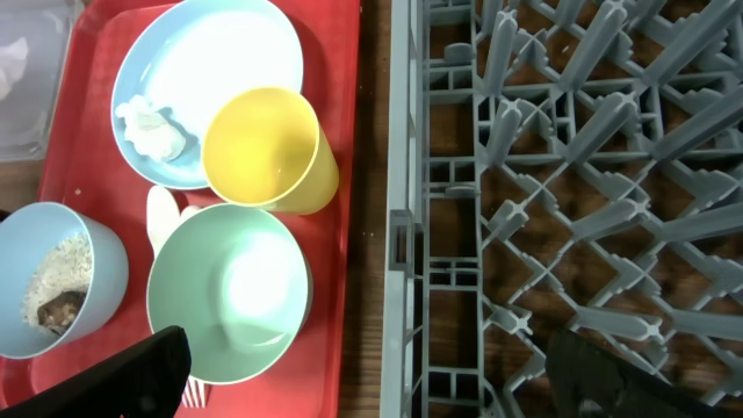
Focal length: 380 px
need width of the tissue at (x=158, y=141)
[millimeters] Roughly is fine. Leave out the unit.
Answer:
34
Measure the tissue at (x=158, y=141) for me, longest side. [millimeters] Roughly is fine. Leave out the unit.
Answer:
65
Which is at a greater distance from the camera, the yellow cup or the red serving tray?
Answer:
red serving tray
Give the depth of the tissue at (x=158, y=141) relative to the camera. [millimeters] Roughly is fine. Leave out the unit.
Answer:
316
What is the true 3D distance from the yellow cup at (x=267, y=155) to the red serving tray at (x=91, y=181) in millimeters? Roughly is fine. Leave out the unit.
Answer:
202
